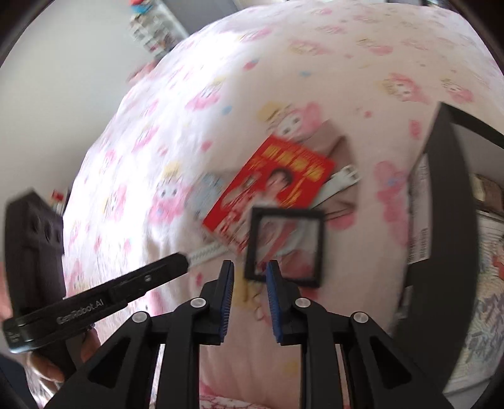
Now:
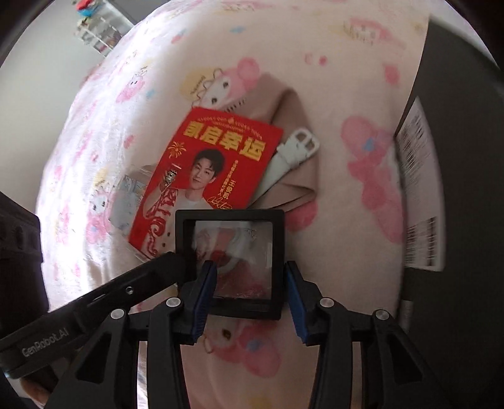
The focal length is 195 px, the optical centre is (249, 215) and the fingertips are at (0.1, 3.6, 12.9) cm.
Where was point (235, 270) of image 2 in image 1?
[292, 252]
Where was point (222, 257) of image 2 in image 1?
[284, 243]
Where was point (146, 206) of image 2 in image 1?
[226, 199]
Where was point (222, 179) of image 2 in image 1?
[290, 189]
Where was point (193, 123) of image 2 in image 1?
[271, 147]
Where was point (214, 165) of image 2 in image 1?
[285, 180]
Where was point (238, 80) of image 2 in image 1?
[306, 120]
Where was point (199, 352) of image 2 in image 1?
[248, 321]
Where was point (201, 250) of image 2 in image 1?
[267, 236]
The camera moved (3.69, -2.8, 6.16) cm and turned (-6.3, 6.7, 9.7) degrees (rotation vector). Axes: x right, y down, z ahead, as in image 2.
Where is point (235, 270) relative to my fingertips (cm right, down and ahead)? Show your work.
Match in image 1: (292, 252)
Lens distortion: small
Without the rotation = (292, 252) rotated by (6.3, -6.7, -9.7) degrees = (272, 224)
Parallax in y = 224 − 270 = -46 px
Pixels from centre = 224 − 215 = 9 px
Depth = (focal length × move down − pixels from centre × move ahead) ÷ parallax = (195 × (-2.8) − 9 × 6.16) ÷ (-46) = (-546 − 55.44) ÷ (-46) = -601.44 ÷ (-46) = 13.1 cm
Right of the camera = (x − centre x) × depth ÷ focal length = (235 − 249) × 13.1 ÷ 195 = -0.9 cm
Down from the camera = (y − centre y) × depth ÷ focal length = (270 − 215) × 13.1 ÷ 195 = 3.7 cm
Offset = (right, down, depth) − fingertips = (-0.9, 3.7, 13.1) − (0.1, 3.6, 12.9) = (-1.0, 0.1, 0.2) cm
Between the fingers? yes
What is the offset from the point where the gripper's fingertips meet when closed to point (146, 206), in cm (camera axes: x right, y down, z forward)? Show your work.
Match in image 1: (226, 199)
Lens distortion: too large to triangulate
Estimated depth ≈ 15.3 cm
Right of the camera ≈ -8.9 cm
Down from the camera ≈ -0.8 cm
Offset = (right, down, depth) − fingertips = (-8.9, -0.8, 15.3) − (0.1, 3.6, 12.9) = (-9.0, -4.4, 2.4) cm
Between the fingers? no
